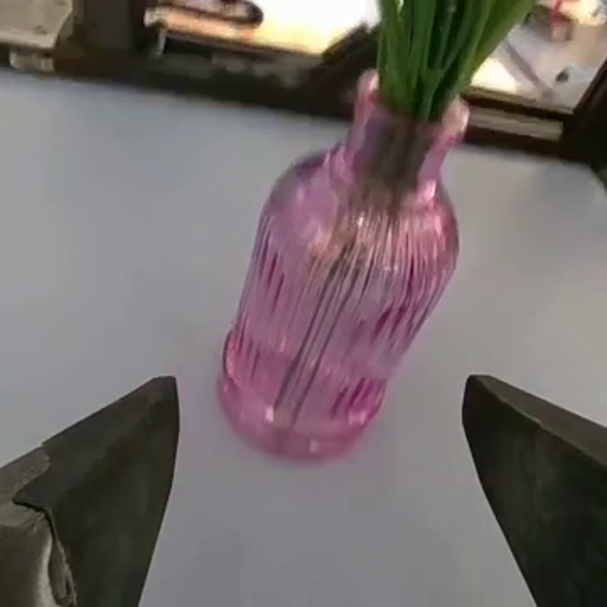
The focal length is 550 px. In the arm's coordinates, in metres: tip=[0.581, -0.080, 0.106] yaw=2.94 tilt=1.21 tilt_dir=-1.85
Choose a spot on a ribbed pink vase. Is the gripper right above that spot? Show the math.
Ribbed pink vase: at (354, 255)
Where the gripper would land: (241, 595)
Gap right in the image ≈ 0.010 m
Gap up in the image ≈ 0.047 m
Image right, in the arm's axes = (cos(yaw), sin(yaw)) = (cos(2.94), sin(2.94)) = (-0.980, 0.200)
Image up, in the arm's axes = (-sin(yaw), cos(yaw)) = (-0.200, -0.980)
Move = gap right × image right + gap up × image up = 0.010 × (-0.980, 0.200) + 0.047 × (-0.200, -0.980) = (-0.019, -0.044) m
New position = tip + move = (0.581, -0.080) + (-0.019, -0.044) = (0.562, -0.124) m
Distance to move = √((-0.019)² + (-0.044)²) = 0.048 m
Lined up (within 0.02 m)? 0.048 ≥ 0.02, so no
